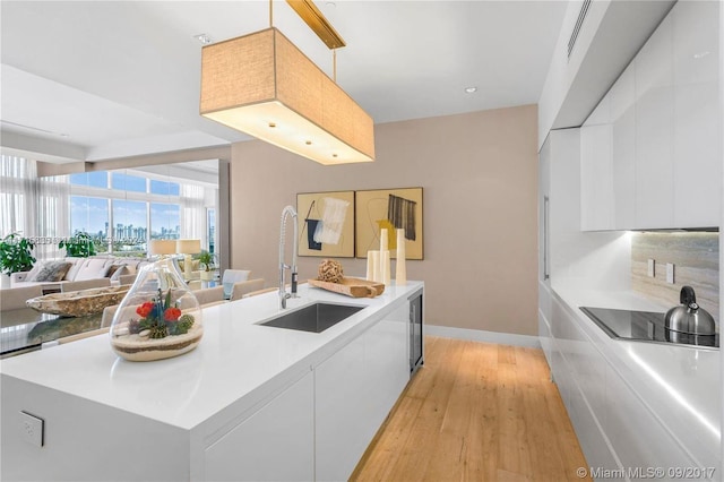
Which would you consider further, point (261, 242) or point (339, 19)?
point (261, 242)

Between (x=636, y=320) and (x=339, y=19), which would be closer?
(x=636, y=320)

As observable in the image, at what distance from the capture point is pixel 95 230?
7129mm

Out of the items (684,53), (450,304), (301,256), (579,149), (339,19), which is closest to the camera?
(684,53)

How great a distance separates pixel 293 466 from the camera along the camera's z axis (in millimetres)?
1119

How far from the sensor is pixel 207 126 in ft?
15.1

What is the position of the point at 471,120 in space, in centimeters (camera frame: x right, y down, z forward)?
(133, -147, 409)

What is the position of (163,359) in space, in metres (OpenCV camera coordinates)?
(-0.67, 0.40, 1.13)

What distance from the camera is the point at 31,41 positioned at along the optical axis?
8.41 feet

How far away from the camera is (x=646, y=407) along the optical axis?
1066 mm

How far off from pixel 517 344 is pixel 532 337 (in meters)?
0.18

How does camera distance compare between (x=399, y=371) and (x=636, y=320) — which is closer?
(x=636, y=320)

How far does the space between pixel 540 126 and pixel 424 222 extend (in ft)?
5.42

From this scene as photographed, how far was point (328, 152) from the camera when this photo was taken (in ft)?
8.54

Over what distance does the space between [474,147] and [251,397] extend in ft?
12.8

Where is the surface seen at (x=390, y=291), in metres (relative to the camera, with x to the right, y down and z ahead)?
(0.22, 0.39, 2.59)

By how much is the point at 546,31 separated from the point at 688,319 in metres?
2.15

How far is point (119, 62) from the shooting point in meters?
2.92

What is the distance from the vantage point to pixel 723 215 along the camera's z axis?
26.7 inches

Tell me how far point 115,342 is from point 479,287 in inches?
147

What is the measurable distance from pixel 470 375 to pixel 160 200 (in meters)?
6.46

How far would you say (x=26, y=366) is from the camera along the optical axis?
3.60 ft

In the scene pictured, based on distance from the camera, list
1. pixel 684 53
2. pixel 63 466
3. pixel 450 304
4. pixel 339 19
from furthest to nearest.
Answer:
pixel 450 304 > pixel 339 19 > pixel 684 53 > pixel 63 466
